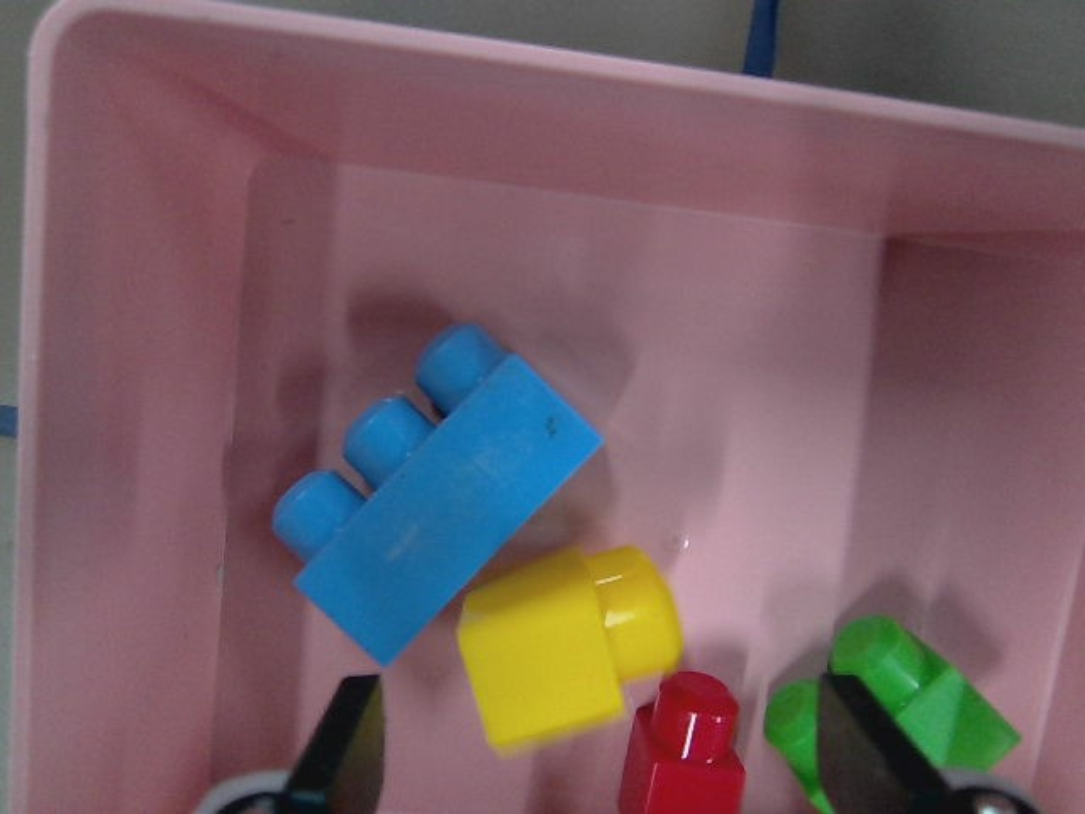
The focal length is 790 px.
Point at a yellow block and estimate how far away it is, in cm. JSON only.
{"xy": [570, 626], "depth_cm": 23.4}
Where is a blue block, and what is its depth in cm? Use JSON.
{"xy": [458, 482], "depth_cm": 23.2}
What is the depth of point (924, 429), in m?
0.282
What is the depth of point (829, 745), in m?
0.137
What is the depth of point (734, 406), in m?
0.275
